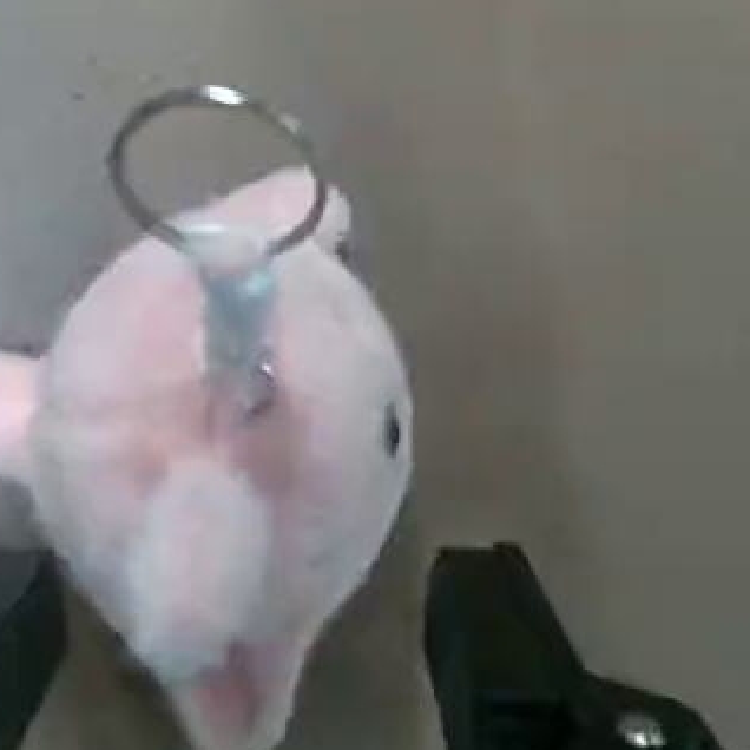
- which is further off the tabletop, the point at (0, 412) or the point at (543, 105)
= point at (0, 412)
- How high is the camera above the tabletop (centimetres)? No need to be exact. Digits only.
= 22
